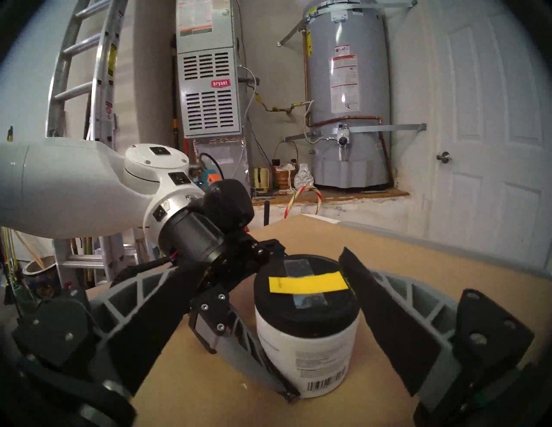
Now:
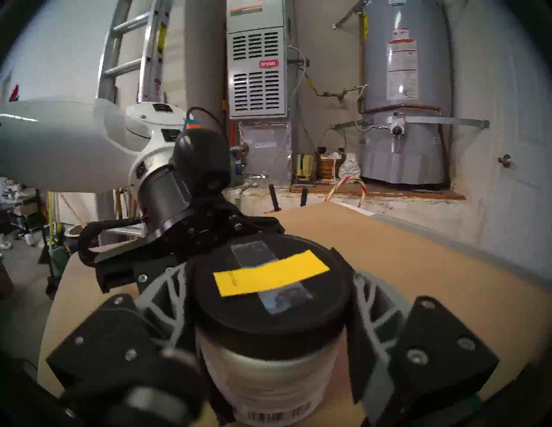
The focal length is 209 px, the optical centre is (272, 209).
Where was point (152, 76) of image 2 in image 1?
[103, 98]
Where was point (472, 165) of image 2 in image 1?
[412, 165]
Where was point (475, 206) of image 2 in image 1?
[419, 200]
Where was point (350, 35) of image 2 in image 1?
[294, 52]
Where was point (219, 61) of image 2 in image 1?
[167, 80]
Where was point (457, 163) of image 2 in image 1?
[398, 164]
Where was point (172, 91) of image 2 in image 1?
[122, 113]
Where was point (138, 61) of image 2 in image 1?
[89, 84]
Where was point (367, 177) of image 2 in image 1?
[319, 185]
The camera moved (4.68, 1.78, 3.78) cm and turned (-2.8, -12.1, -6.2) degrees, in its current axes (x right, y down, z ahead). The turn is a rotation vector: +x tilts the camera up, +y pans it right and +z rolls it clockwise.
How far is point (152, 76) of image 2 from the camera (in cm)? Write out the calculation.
Match in image 1: (103, 98)
Lens distortion: too large to triangulate
Depth ≈ 98.1 cm
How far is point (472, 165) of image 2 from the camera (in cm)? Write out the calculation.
Match in image 1: (412, 165)
Lens distortion: too large to triangulate
Depth ≈ 108.3 cm
